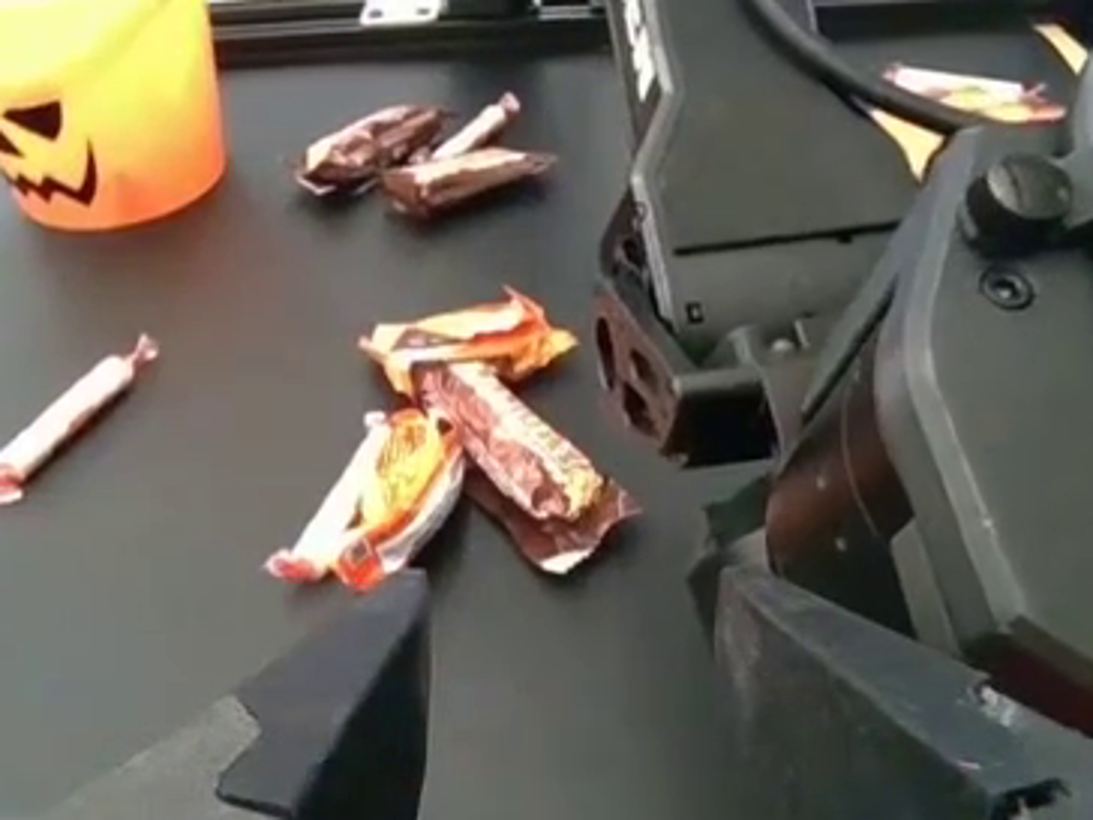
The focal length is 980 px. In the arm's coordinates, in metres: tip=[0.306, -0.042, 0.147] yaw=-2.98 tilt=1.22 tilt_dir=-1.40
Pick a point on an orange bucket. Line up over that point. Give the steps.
Orange bucket: pixel (67, 61)
Spot straight below the gripper: below the image
Offset right in the image ≈ -0.195 m
Offset up in the image ≈ 0.366 m
Image right, in the arm's axes = (cos(yaw), sin(yaw)) = (cos(-2.98), sin(-2.98)) = (-0.987, -0.161)
Image up, in the arm's axes = (-sin(yaw), cos(yaw)) = (0.161, -0.987)
Move = offset right * image right + offset up * image up = -0.195 * (-0.987, -0.161) + 0.366 * (0.161, -0.987) = (0.251, -0.330) m
Goal = tip + move = (0.306, -0.042) + (0.251, -0.330) = (0.557, -0.372) m
Distance to move = sqrt(0.251^2 + (-0.330)^2) = 0.415 m
Lined up already (within 0.02 m)? 0.415 >= 0.02, so no
